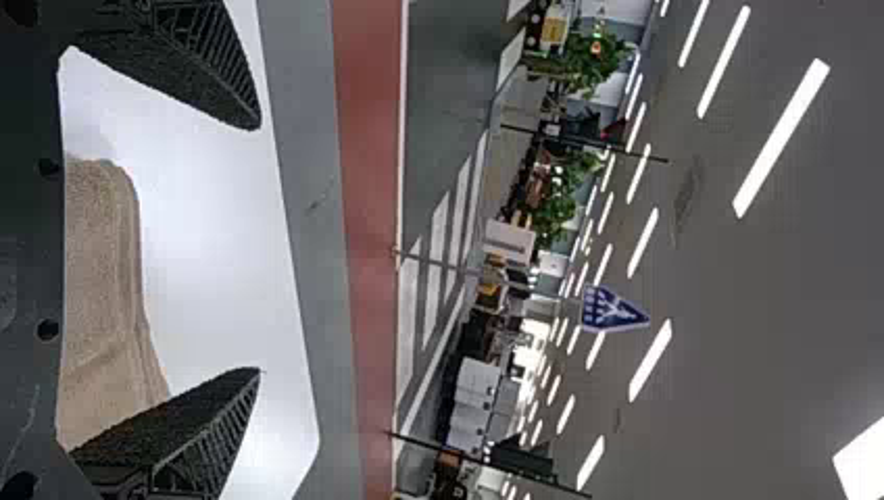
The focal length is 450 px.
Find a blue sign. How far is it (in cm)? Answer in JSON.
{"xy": [611, 315], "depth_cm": 323.6}
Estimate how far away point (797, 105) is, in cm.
332.4
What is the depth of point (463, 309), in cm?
868.9
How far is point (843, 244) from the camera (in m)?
2.495
